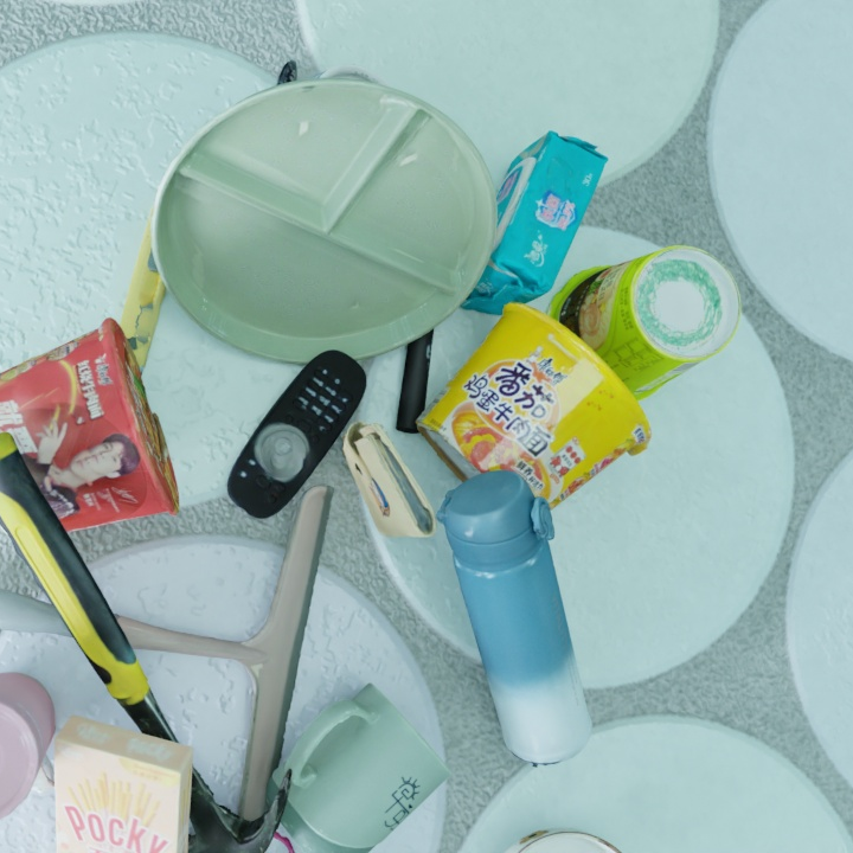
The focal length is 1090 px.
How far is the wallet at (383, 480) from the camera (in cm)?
75.0
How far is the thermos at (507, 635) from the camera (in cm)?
72.6
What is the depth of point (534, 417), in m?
0.710
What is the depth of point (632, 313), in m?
0.733
